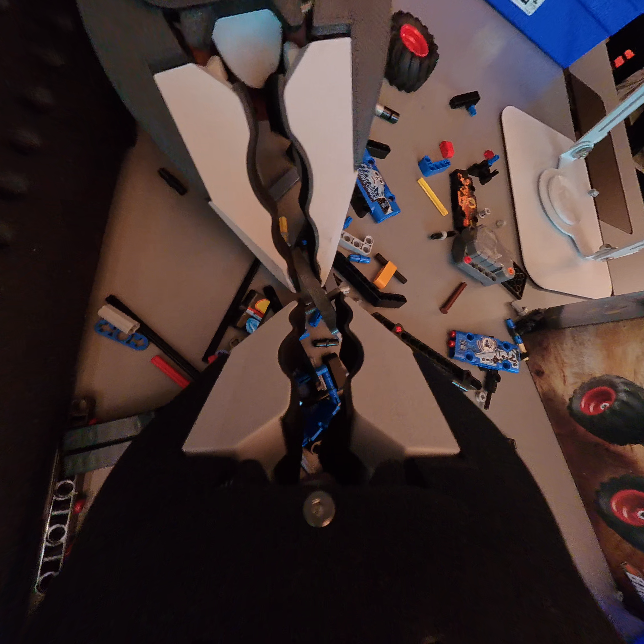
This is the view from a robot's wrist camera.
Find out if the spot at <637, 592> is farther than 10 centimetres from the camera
yep
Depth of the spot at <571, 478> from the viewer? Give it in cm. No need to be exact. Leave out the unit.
24
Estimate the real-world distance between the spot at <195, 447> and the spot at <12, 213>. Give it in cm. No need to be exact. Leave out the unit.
13
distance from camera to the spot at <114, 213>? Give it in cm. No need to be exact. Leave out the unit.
14
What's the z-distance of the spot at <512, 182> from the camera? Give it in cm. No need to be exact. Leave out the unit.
29
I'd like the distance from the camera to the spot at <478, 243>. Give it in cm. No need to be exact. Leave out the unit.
22
